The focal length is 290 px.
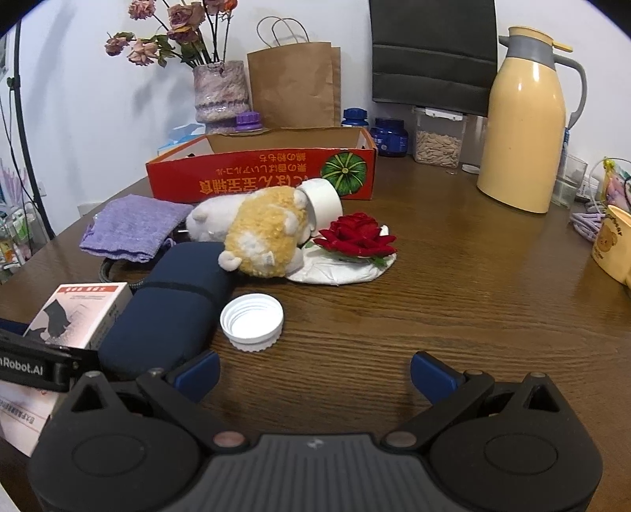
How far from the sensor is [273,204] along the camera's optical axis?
21.7 cm

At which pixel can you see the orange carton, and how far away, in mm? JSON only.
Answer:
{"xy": [260, 173], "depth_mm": 353}

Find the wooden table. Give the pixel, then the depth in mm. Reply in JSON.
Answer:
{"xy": [453, 275], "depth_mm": 239}

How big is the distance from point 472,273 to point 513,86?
320mm

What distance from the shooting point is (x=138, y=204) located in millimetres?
285

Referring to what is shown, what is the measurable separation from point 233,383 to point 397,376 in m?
0.096

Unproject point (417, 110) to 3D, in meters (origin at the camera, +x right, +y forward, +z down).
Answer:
(0.197, 0.478, -0.340)

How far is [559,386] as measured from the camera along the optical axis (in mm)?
139

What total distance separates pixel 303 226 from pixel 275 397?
0.139 meters

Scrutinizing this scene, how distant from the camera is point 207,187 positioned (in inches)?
14.53

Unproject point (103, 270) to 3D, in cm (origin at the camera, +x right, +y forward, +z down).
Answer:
(-20.8, 23.2, -1.3)

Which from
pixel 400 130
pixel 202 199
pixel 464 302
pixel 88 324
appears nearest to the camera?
pixel 88 324

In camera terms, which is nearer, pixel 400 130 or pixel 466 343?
pixel 466 343

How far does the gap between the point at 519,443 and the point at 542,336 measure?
185 mm

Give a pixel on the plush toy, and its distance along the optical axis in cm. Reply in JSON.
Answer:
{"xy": [256, 232], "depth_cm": 19.6}

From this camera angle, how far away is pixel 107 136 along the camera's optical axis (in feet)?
2.453

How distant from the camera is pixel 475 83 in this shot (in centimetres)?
40.2

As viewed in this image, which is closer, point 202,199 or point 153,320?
point 153,320

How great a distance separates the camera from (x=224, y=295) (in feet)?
0.672

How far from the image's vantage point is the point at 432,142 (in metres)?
0.512
